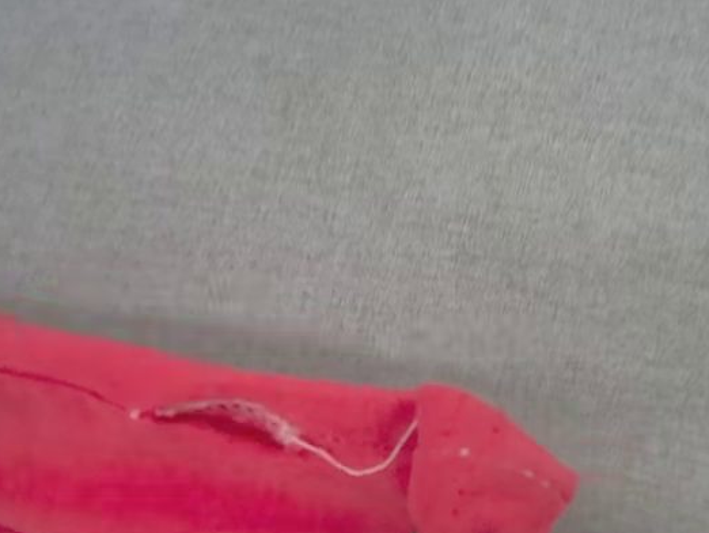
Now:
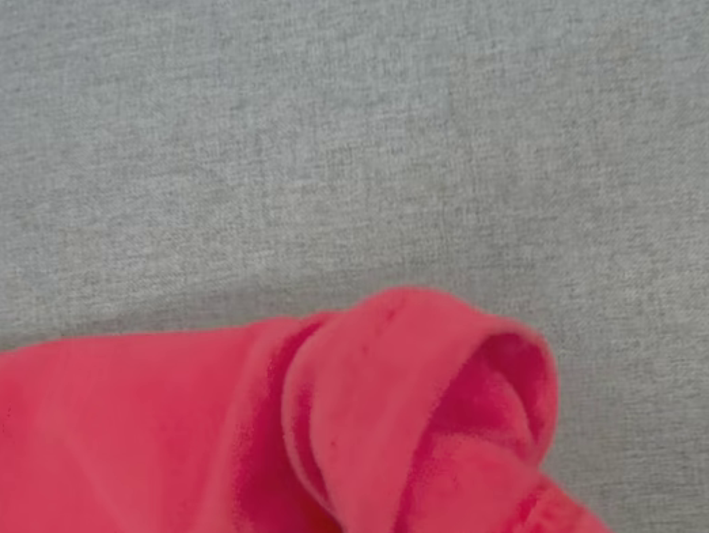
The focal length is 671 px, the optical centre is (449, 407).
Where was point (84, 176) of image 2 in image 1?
[593, 263]
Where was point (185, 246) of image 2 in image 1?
[696, 376]
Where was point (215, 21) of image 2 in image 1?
out of view
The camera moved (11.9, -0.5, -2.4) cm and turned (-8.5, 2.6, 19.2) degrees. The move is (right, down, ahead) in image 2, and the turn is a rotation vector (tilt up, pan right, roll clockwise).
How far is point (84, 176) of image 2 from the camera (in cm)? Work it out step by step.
Same point in image 1: (593, 263)
Lens distortion: small
Corrected for the turn = (593, 263) rotated by (8.5, -2.6, -19.2) degrees = (494, 121)
Parallax in x = 494 - 84 = 410 px
Pixels from centre = 494 - 449 = 45 px
Depth = (focal length * move right - pixels from centre * move ahead) / parallax = (671 * 11.9 - 45 * (-2.4)) / 410 = (7984.9 - (-108)) / 410 = 8092.9 / 410 = 19.7 cm
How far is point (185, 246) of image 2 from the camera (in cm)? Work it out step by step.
Same point in image 1: (696, 376)
Lens distortion: small
Corrected for the turn = (696, 376) rotated by (8.5, -2.6, -19.2) degrees = (628, 202)
Parallax in x = 628 - 185 = 443 px
Pixels from centre = 628 - 449 = 179 px
Depth = (focal length * move right - pixels from centre * move ahead) / parallax = (671 * 11.9 - 179 * (-2.4)) / 443 = (7984.9 - (-429.6)) / 443 = 8414.5 / 443 = 19.0 cm
